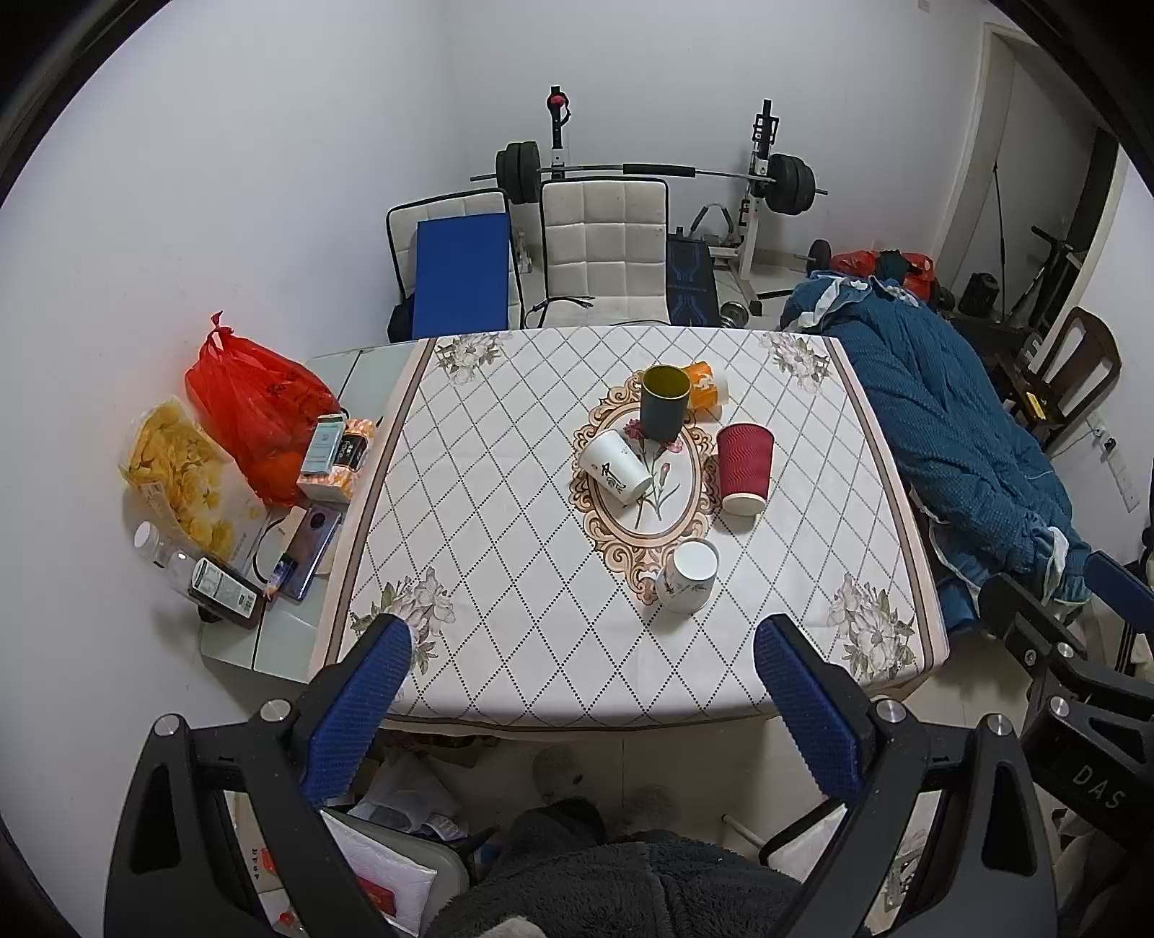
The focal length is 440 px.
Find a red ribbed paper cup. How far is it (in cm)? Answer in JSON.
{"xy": [743, 444], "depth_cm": 56.8}
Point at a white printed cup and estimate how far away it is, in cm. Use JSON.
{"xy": [606, 457], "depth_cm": 58.2}
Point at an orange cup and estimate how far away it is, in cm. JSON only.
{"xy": [707, 382], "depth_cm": 64.6}
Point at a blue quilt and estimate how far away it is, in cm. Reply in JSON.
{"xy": [956, 438], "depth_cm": 102.8}
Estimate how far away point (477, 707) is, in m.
0.468
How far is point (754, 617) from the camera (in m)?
0.512
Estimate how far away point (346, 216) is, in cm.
90.2
